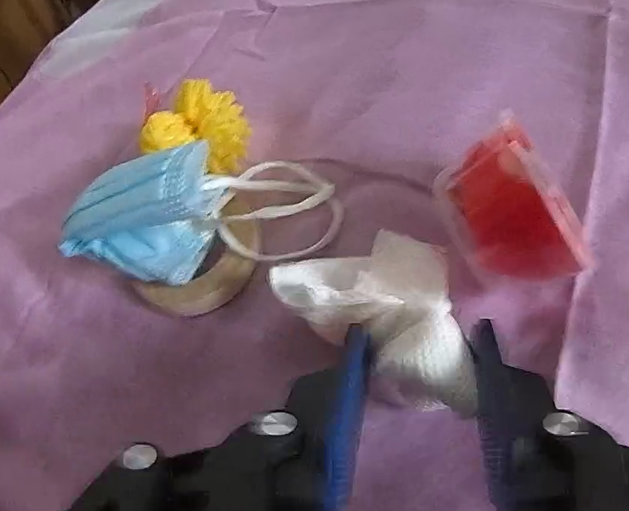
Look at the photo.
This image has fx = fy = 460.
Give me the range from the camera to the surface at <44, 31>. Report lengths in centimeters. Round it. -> 103 cm.
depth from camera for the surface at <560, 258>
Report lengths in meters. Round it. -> 0.11 m.
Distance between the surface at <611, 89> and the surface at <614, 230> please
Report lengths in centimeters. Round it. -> 7 cm.
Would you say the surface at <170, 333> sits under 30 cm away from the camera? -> Yes.
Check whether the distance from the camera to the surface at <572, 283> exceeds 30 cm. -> No.
